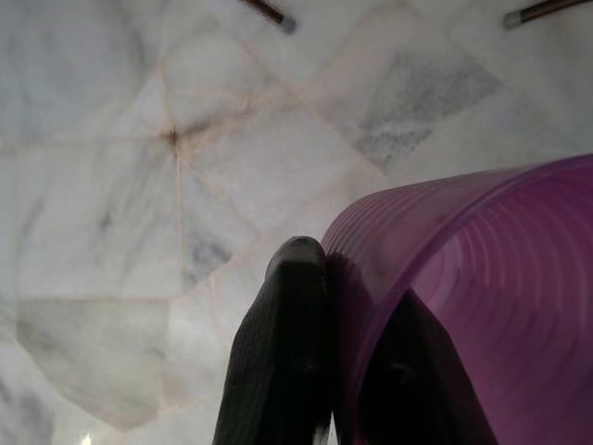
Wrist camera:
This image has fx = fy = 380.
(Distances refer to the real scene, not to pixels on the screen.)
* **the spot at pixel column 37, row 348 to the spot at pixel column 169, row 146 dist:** 532 millimeters
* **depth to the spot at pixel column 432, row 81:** 675 millimeters
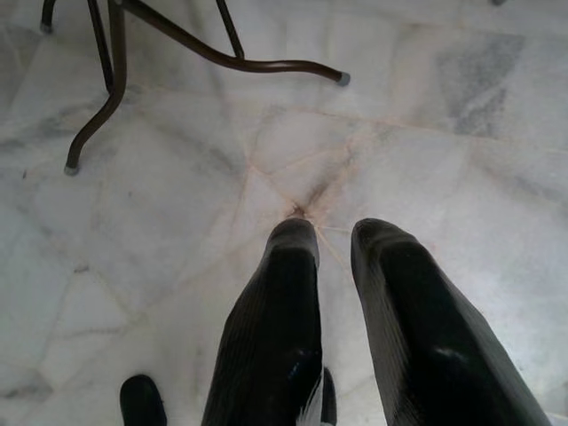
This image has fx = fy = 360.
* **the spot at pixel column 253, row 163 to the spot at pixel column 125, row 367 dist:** 471 millimeters
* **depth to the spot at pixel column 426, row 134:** 730 millimeters
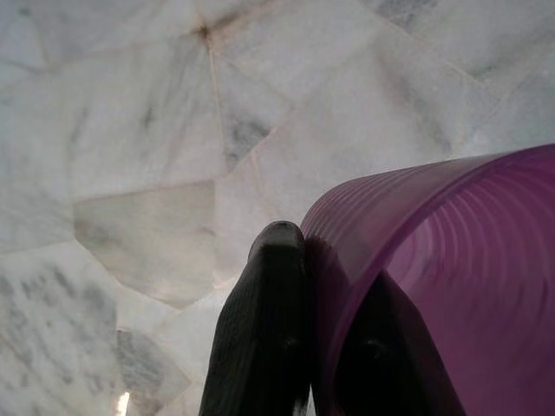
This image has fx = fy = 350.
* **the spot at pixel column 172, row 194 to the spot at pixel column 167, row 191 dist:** 13 millimeters
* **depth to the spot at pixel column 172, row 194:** 768 millimeters
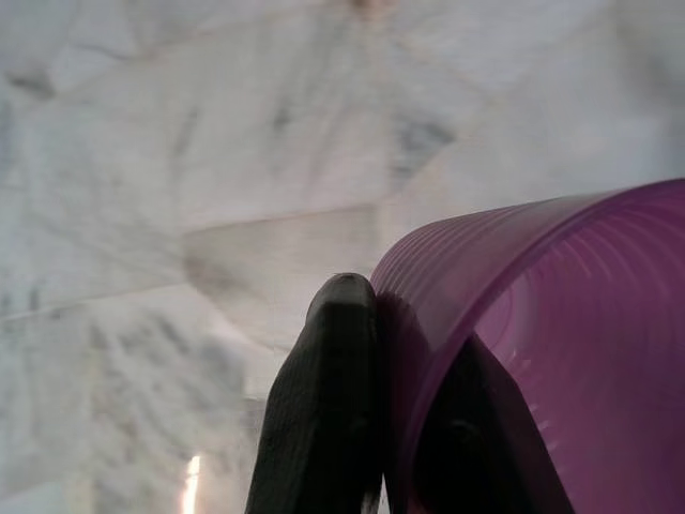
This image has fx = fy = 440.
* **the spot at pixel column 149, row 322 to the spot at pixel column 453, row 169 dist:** 625 millimeters
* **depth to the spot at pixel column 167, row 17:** 790 millimeters
